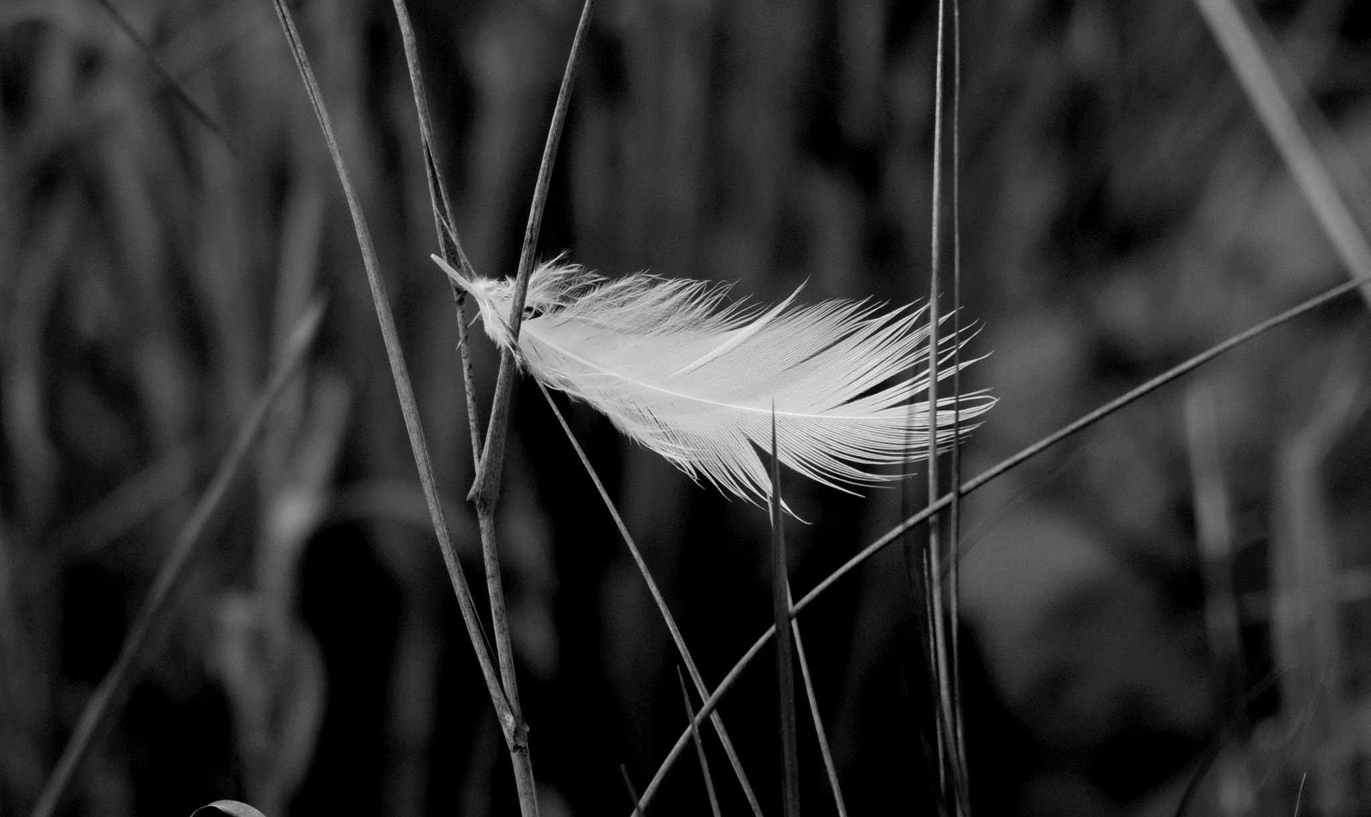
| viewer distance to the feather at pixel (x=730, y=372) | 14.4 centimeters |
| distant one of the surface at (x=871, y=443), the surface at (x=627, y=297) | The surface at (x=627, y=297) |
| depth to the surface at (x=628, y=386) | 14.5 centimeters |
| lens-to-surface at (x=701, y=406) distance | 14.4 centimeters |
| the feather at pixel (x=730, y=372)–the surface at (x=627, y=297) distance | 2.0 centimeters |
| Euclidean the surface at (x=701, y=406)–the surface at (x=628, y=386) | 0.9 centimeters |
